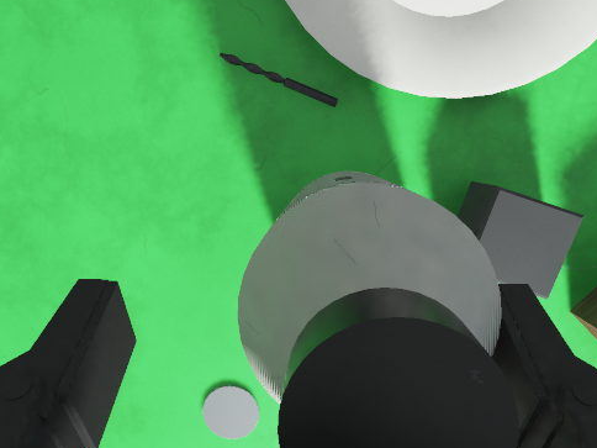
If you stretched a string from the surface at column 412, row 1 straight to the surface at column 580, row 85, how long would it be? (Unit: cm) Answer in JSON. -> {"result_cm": 7.4}
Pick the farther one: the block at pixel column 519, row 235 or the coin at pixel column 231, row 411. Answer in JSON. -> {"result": "coin"}
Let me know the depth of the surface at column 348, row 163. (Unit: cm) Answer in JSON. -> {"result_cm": 19.4}
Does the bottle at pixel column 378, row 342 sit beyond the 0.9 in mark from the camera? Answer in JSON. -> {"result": true}
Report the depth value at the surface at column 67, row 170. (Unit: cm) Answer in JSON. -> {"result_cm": 20.2}
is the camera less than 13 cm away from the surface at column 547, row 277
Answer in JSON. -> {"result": false}
